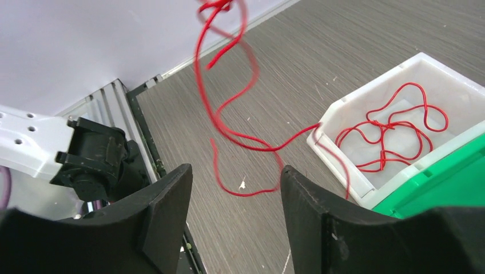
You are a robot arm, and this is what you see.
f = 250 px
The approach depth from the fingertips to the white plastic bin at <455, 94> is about 15 cm.
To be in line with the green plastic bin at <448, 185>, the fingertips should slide 26 cm to the right.
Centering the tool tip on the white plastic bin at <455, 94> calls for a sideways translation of 26 cm to the right.
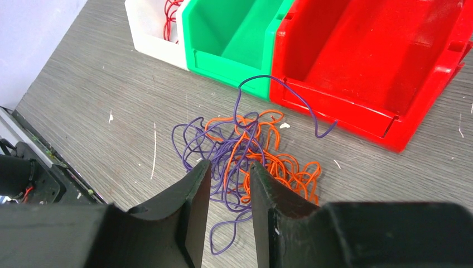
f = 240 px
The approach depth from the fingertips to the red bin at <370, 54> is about 13 cm.
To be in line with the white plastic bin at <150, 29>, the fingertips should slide 12 cm to the left.
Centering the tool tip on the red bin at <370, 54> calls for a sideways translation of 14 cm to the right.
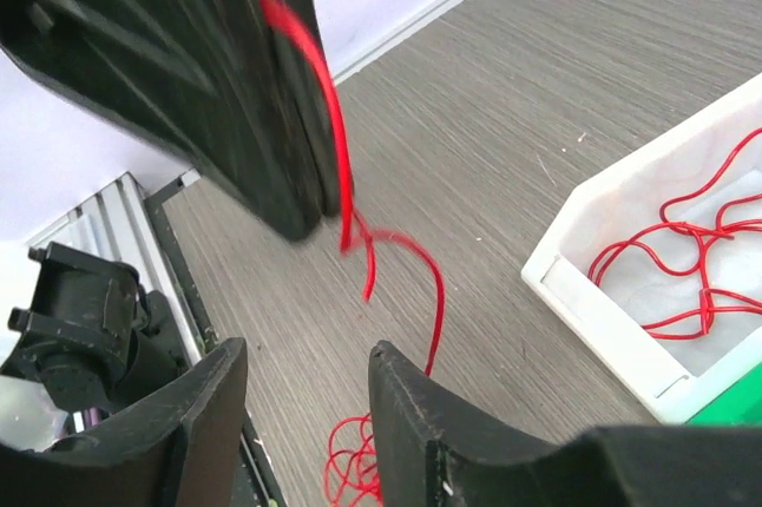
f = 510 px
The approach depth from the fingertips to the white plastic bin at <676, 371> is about 5 cm.
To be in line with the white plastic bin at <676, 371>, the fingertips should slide 18 cm to the right.
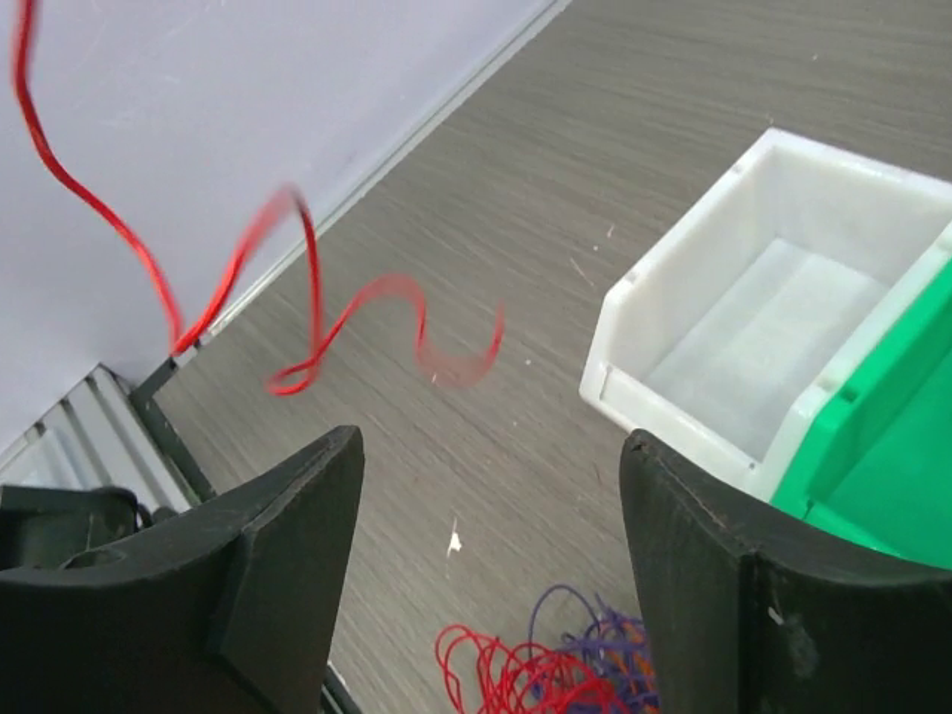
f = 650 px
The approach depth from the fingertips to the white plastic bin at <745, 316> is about 19 cm.
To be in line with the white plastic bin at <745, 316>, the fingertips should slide 15 cm to the right.
